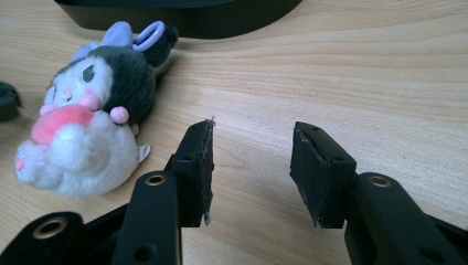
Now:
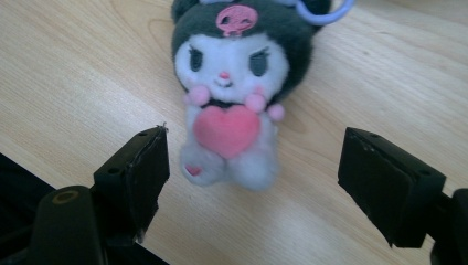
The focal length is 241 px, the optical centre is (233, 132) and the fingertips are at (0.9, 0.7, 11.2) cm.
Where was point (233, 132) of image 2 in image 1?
[57, 118]
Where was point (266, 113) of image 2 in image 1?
[104, 112]
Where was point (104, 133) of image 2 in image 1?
out of view
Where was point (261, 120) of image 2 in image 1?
[94, 115]
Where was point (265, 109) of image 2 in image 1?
[104, 109]
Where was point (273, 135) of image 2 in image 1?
[112, 131]
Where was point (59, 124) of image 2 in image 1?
out of view
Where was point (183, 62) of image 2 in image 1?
[49, 98]
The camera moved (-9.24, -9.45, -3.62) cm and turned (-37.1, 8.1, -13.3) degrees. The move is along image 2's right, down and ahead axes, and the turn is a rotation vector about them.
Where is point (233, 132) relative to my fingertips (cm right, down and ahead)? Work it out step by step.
Same point in image 1: (57, 118)
Lens distortion: small
Without the rotation = (57, 118) rotated by (37.1, -8.1, 13.3) degrees = (-63, -177)
Disparity in y = -177 - 132 = -309 px
Pixels from centre = -177 - 132 = -309 px
Depth = (focal length * move down - pixels from centre * move ahead) / disparity = (241 * (-9.45) - (-309) * (-3.62)) / (-309) = (-2277.45 - 1118.58) / (-309) = -3396.03 / (-309) = 11.0 cm
Right of the camera = (x - centre x) * depth / focal length = (233 - 233) * 11.0 / 241 = 0.0 cm
Down from the camera = (y - centre y) * depth / focal length = (132 - 132) * 11.0 / 241 = 0.0 cm
From the fingertips = (right, down, depth) - fingertips = (0.0, 0.0, 11.0) - (0.9, 0.7, 11.2) = (-0.9, -0.7, -0.2) cm
Between the fingers? yes
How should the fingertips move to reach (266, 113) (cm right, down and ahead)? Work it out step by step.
Same point in image 1: (104, 112)
Lens distortion: small
Without the rotation = (104, 112) rotated by (37.1, -8.1, 13.3) degrees = (22, -160)
Disparity in y = -160 - 113 = -273 px
Pixels from centre = -160 - 132 = -292 px
Depth = (focal length * move down - pixels from centre * move ahead) / disparity = (241 * (-9.45) - (-292) * (-3.62)) / (-273) = (-2277.45 - 1057.04) / (-273) = -3334.49 / (-273) = 12.2 cm
Right of the camera = (x - centre x) * depth / focal length = (266 - 233) * 12.2 / 241 = 1.7 cm
Down from the camera = (y - centre y) * depth / focal length = (113 - 132) * 12.2 / 241 = -1.0 cm
From the fingertips = (right, down, depth) - fingertips = (1.7, -1.0, 12.2) - (0.9, 0.7, 11.2) = (0.8, -1.7, 1.0) cm
Between the fingers? maybe
